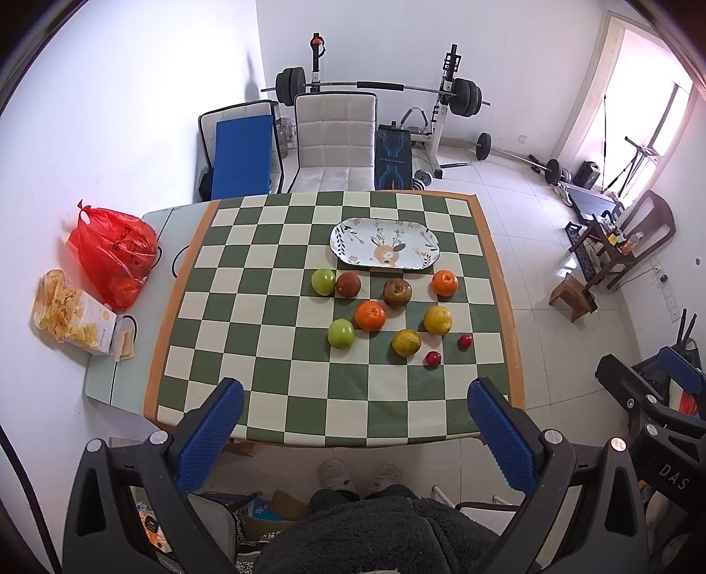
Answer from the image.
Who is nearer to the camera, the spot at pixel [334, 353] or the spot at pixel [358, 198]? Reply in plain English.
The spot at pixel [334, 353] and the spot at pixel [358, 198] differ in depth, and the closer of them is the spot at pixel [334, 353].
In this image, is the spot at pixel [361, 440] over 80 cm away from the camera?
No
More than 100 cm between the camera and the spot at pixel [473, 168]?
Yes
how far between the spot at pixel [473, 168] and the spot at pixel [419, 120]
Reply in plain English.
The estimated distance from the spot at pixel [419, 120] to the spot at pixel [473, 168] is 64.8 cm.
